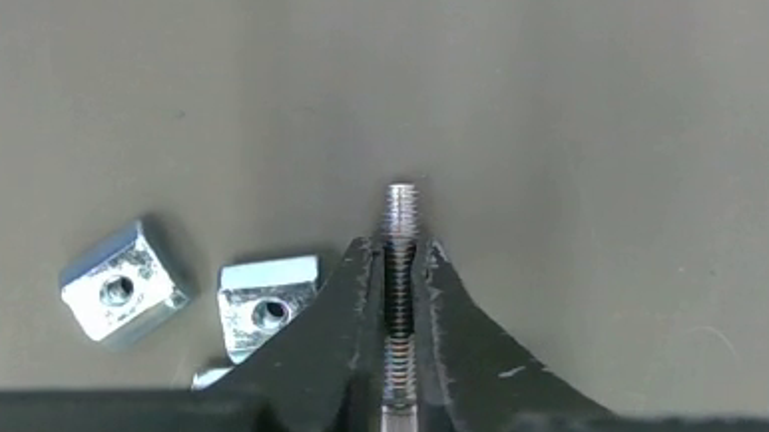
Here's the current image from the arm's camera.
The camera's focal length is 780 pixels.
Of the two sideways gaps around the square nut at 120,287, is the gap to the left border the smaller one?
Yes.
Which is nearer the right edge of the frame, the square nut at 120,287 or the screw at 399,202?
The screw.
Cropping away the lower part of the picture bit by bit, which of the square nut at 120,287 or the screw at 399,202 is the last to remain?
The screw.
